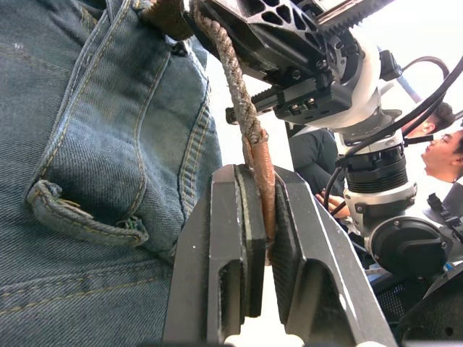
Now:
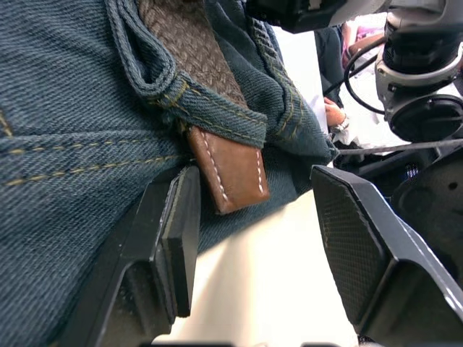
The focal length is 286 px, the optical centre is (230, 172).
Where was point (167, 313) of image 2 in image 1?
on the gripper
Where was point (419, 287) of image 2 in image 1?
on the gripper
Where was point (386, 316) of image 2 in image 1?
on the gripper
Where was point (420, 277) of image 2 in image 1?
on the gripper
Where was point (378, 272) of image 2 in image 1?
on the gripper
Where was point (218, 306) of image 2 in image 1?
out of view
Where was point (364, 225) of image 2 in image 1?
on the gripper
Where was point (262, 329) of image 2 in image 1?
out of view
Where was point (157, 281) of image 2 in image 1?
on the gripper
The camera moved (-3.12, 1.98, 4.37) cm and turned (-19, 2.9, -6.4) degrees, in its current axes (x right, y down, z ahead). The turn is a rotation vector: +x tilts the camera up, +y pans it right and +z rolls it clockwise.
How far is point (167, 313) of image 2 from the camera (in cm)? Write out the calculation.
Same point in image 1: it moves with the camera, so can't triangulate
Estimated depth ≈ 6.4 cm
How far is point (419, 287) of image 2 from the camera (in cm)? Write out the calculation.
Same point in image 1: it moves with the camera, so can't triangulate
Estimated depth ≈ 5.4 cm
